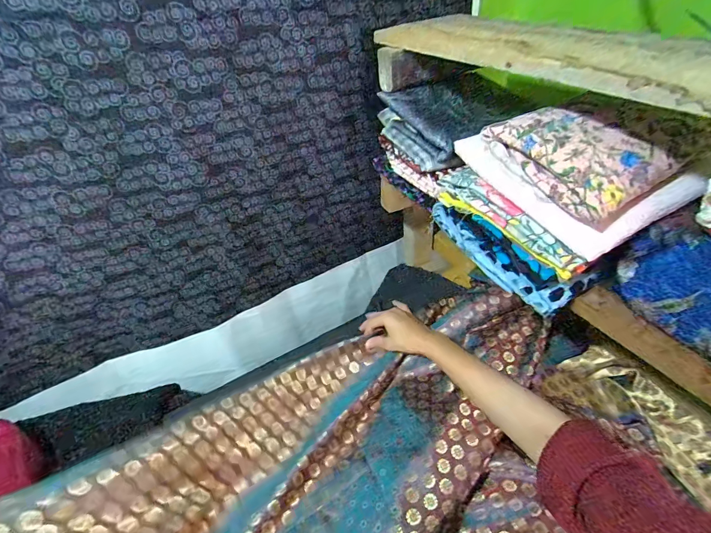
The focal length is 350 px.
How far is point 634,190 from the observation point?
0.34 meters

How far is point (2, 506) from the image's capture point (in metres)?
0.35

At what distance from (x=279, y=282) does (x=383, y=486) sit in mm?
448

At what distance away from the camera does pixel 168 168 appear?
1.735ft

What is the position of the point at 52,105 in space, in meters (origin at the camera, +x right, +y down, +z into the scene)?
(-0.371, -0.198, 0.434)

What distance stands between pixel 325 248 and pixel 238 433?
40.8cm

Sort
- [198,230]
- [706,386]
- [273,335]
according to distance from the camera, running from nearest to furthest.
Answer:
1. [706,386]
2. [198,230]
3. [273,335]

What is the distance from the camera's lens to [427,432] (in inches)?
18.20

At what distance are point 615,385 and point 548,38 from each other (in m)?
0.46

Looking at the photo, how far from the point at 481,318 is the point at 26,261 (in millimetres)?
698

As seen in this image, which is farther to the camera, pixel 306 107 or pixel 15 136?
pixel 306 107

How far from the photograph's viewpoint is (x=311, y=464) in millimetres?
482

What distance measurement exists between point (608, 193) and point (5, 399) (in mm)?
921

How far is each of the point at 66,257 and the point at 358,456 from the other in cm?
52.6

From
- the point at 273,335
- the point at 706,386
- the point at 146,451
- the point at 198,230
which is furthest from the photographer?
the point at 273,335

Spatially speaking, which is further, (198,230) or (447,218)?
(198,230)

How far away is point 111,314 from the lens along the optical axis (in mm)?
620

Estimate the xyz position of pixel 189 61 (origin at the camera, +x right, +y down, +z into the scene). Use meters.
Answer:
(-0.223, -0.276, 0.477)

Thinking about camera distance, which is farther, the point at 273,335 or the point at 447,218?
the point at 273,335

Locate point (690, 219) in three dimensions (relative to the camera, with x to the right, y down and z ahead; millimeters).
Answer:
(299, -42, 316)

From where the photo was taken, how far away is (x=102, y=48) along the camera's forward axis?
1.387ft

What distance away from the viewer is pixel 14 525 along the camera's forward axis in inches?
13.41

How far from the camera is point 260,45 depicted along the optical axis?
0.51 metres
